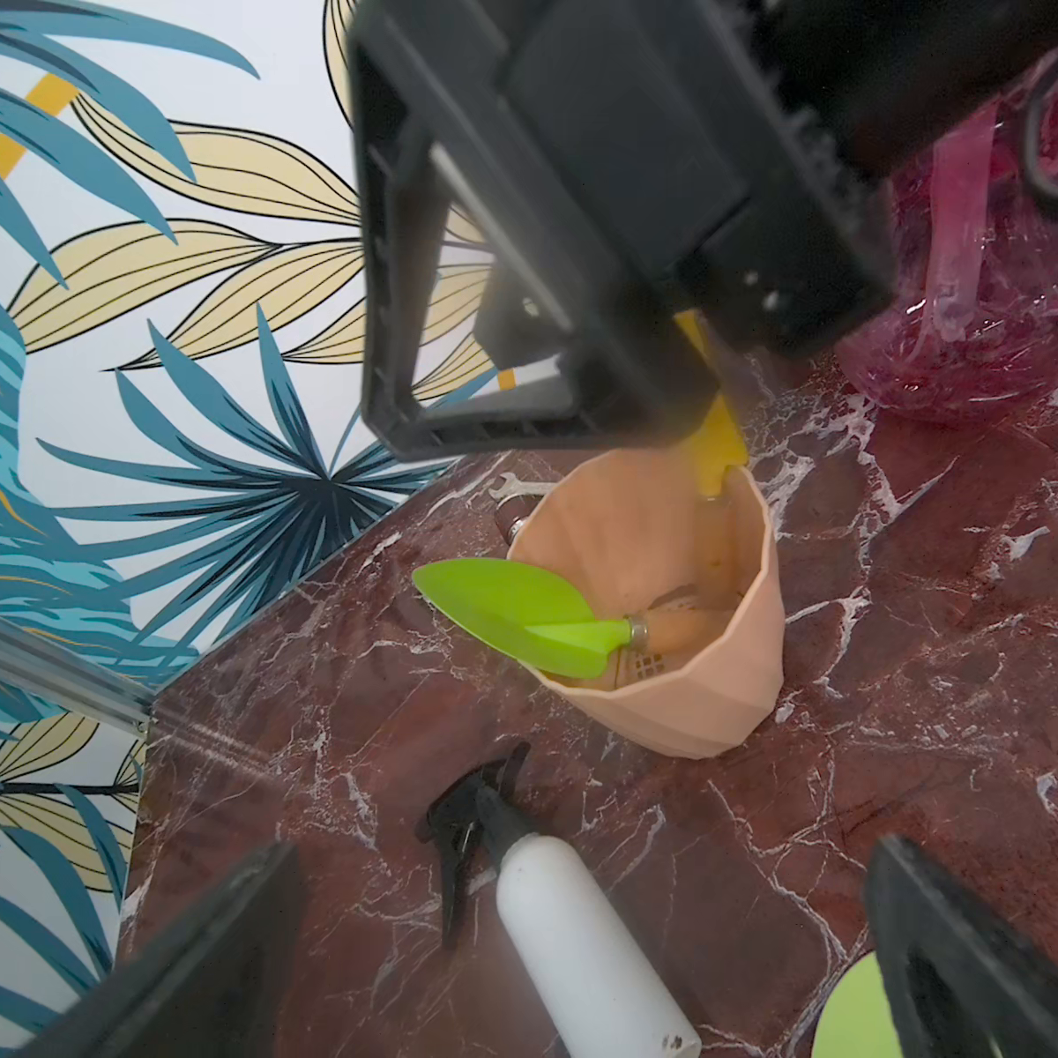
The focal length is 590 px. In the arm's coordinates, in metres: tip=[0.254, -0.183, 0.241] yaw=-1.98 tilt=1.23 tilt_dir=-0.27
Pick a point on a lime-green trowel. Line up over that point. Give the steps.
Lime-green trowel: at (514, 605)
Going straight down, the gripper lands at: (792, 1009)
Error right in the picture ≈ -0.082 m
Error up in the picture ≈ 0.142 m
Picture right, in the arm's axes = (cos(yaw), sin(yaw)) = (cos(-1.98), sin(-1.98)) = (-0.398, -0.917)
Picture up, in the arm's axes = (-sin(yaw), cos(yaw)) = (0.917, -0.398)
Move = error right × picture right + error up × picture up = -0.082 × (-0.398, -0.917) + 0.142 × (0.917, -0.398) = (0.163, 0.019) m
New position = tip + move = (0.254, -0.183) + (0.163, 0.019) = (0.417, -0.164) m
Length of the move = √(0.163² + 0.019²) = 0.164 m
Lined up already (within 0.02 m)? 0.164 ≥ 0.02, so no
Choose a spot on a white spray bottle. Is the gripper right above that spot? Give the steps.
White spray bottle: at (577, 926)
Going straight down, the gripper lands at: (792, 1009)
Error right in the picture ≈ -0.086 m
Error up in the picture ≈ 0.029 m
Picture right, in the arm's axes = (cos(yaw), sin(yaw)) = (cos(-1.98), sin(-1.98)) = (-0.398, -0.917)
Picture up, in the arm's axes = (-sin(yaw), cos(yaw)) = (0.917, -0.398)
Move = error right × picture right + error up × picture up = -0.086 × (-0.398, -0.917) + 0.029 × (0.917, -0.398) = (0.061, 0.067) m
New position = tip + move = (0.254, -0.183) + (0.061, 0.067) = (0.315, -0.116) m
Length of the move = √(0.061² + 0.067²) = 0.091 m
Lined up (within 0.02 m)? 0.091 ≥ 0.02, so no
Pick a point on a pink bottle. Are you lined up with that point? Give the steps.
Pink bottle: at (990, 303)
Going straight down, the gripper lands at: (792, 1009)
Error right in the picture ≈ 0.192 m
Error up in the picture ≈ 0.287 m
Picture right, in the arm's axes = (cos(yaw), sin(yaw)) = (cos(-1.98), sin(-1.98)) = (-0.398, -0.917)
Picture up, in the arm's axes = (-sin(yaw), cos(yaw)) = (0.917, -0.398)
Move = error right × picture right + error up × picture up = 0.192 × (-0.398, -0.917) + 0.287 × (0.917, -0.398) = (0.187, -0.290) m
New position = tip + move = (0.254, -0.183) + (0.187, -0.290) = (0.441, -0.473) m
Length of the move = √(0.187² + (-0.290)²) = 0.345 m
Lined up (within 0.02 m)? 0.345 ≥ 0.02, so no
